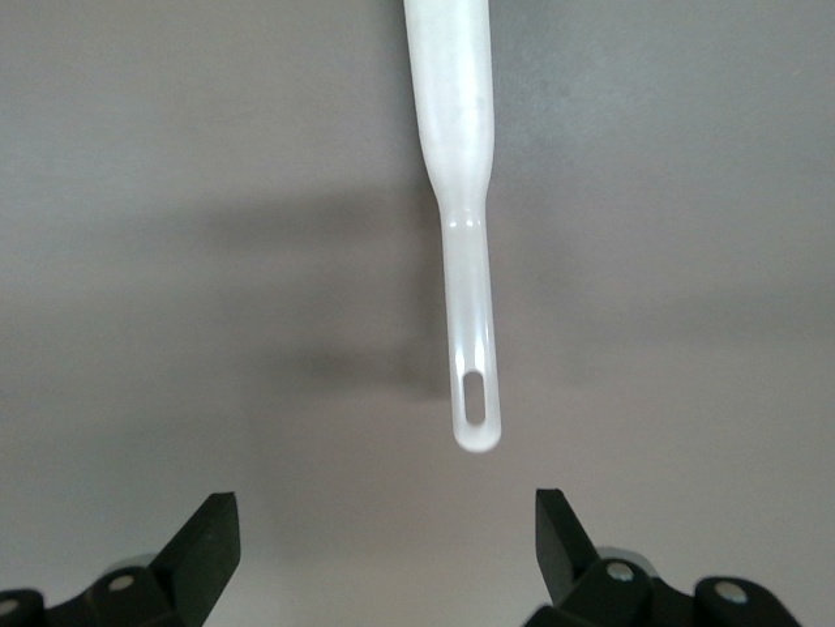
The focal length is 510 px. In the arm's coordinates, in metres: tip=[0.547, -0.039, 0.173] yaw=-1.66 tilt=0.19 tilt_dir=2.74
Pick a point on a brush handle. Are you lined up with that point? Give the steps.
Brush handle: pixel (470, 263)
Going straight down, the gripper lands at: (416, 331)
Error right in the picture ≈ 0.031 m
Error up in the picture ≈ 0.053 m
Picture right, in the arm's axes = (cos(yaw), sin(yaw)) = (cos(-1.66), sin(-1.66)) = (-0.089, -0.996)
Picture up, in the arm's axes = (-sin(yaw), cos(yaw)) = (0.996, -0.089)
Move = error right * picture right + error up * picture up = 0.031 * (-0.089, -0.996) + 0.053 * (0.996, -0.089) = (0.050, -0.036) m
New position = tip + move = (0.547, -0.039) + (0.050, -0.036) = (0.597, -0.075) m
Distance to move = sqrt(0.050^2 + (-0.036)^2) = 0.062 m
Lined up (within 0.02 m)? 0.062 >= 0.02, so no
